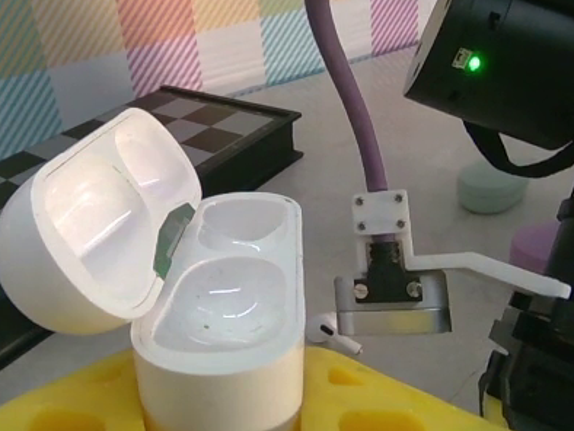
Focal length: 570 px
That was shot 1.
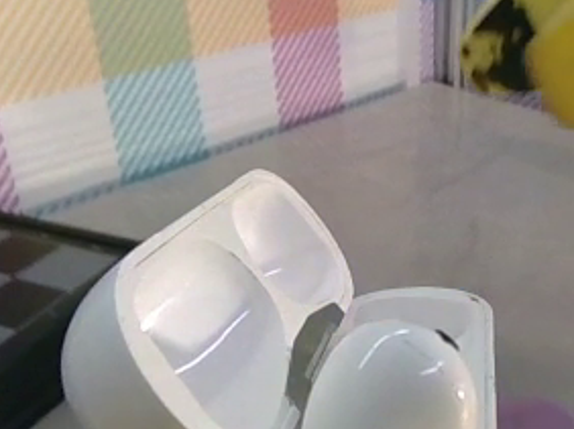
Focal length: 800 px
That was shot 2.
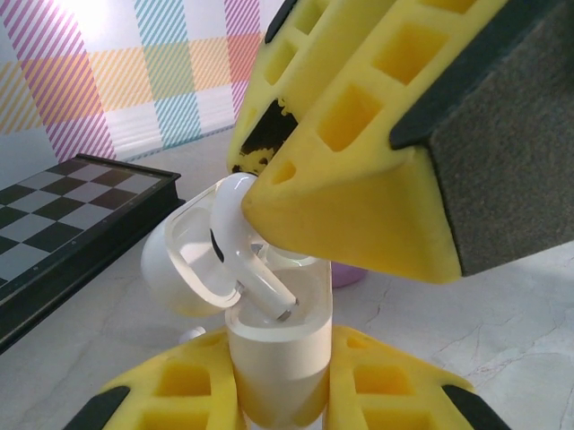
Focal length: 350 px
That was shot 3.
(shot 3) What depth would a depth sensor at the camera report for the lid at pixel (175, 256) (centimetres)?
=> 6.0 cm
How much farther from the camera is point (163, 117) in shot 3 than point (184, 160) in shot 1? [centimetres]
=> 52.9 cm
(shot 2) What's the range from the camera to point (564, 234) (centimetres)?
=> 55.7 cm
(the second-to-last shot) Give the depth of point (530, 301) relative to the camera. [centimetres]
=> 48.2 cm
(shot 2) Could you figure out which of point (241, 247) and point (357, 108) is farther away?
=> point (357, 108)
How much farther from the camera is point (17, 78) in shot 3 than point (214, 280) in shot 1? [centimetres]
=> 38.7 cm
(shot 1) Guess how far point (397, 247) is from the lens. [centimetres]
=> 21.2 cm
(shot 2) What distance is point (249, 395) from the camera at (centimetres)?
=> 7.2 cm
